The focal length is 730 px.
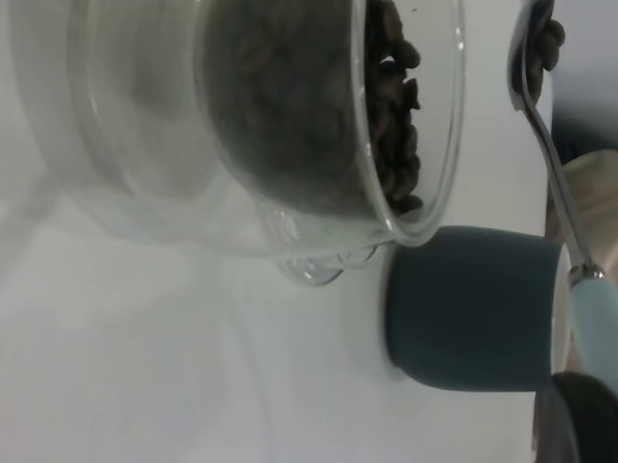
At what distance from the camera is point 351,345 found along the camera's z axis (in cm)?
36.3

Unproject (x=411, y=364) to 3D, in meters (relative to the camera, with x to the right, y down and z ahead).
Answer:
(0.053, 0.069, 0.378)

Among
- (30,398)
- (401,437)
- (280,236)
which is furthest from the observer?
(401,437)

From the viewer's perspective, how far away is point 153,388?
0.235m

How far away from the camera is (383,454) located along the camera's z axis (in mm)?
412

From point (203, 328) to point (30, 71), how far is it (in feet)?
0.346

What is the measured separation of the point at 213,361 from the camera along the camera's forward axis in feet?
0.865

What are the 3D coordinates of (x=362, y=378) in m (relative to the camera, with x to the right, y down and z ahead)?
(0.028, 0.077, 0.378)

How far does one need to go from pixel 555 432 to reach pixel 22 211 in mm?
137

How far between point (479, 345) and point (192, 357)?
0.530 feet

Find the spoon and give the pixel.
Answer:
[549, 144]

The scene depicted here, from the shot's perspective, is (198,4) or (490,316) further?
(490,316)

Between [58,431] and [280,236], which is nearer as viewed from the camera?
[58,431]

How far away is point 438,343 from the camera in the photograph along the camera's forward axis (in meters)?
0.363

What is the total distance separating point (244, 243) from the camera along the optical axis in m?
0.280

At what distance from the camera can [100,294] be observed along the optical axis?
0.700 feet

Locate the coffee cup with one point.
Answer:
(250, 107)

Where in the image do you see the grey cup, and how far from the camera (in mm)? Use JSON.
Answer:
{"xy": [478, 312], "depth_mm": 355}

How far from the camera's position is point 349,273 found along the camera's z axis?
35.6 centimetres
